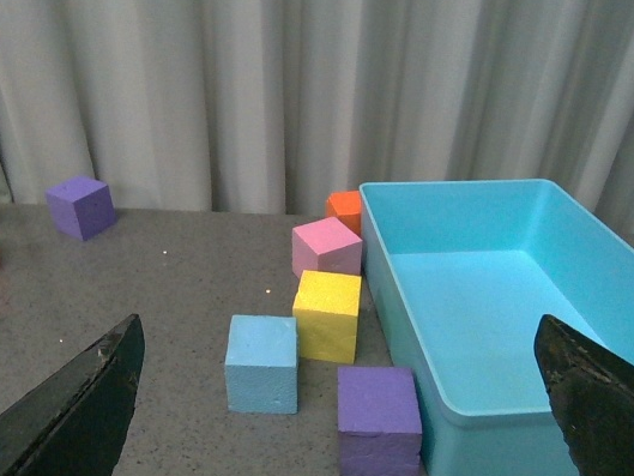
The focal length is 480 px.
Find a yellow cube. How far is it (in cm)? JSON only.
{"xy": [326, 307], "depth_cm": 44.0}
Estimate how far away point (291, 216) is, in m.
0.708
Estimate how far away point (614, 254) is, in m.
0.470
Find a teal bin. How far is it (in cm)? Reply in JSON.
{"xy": [472, 259], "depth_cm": 61.0}
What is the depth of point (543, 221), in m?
0.592
